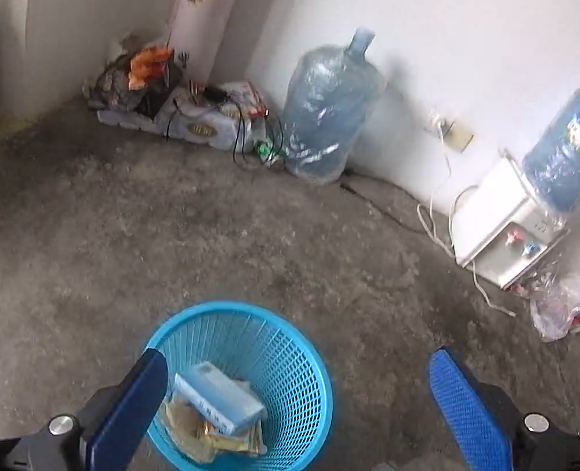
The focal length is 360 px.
Depth-wise, of point [521, 102] and point [58, 176], the nearer is point [58, 176].
Depth-wise, of point [423, 129] and point [167, 166], the nearer is point [167, 166].
In the real scene, point [167, 166] and point [316, 188] are separated by 46 cm, point to point.
The camera is separated from point [551, 352] by 103 cm.
The camera is separated from point [316, 188] by 111 cm.
